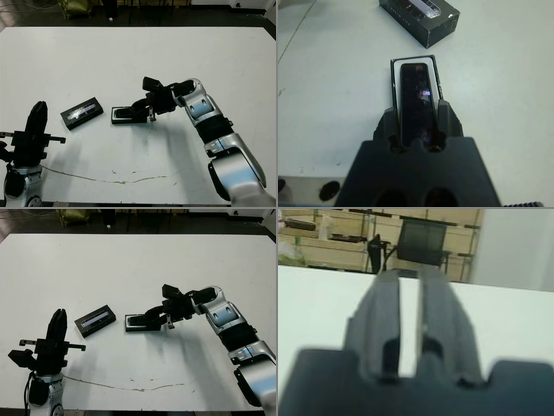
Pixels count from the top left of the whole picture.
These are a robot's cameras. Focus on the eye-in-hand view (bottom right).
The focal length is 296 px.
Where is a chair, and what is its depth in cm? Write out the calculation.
Location: (424, 242)
Endpoints: (415, 219), (415, 261)
Size in the image = 261 − 219 = 42 px
Physical size ≈ 42.2 cm
Depth = focal length × physical size ÷ size in the image = 296 × 42.2 ÷ 42 = 297.4 cm
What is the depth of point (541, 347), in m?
0.402
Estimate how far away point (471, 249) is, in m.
3.338
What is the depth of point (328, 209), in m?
3.062
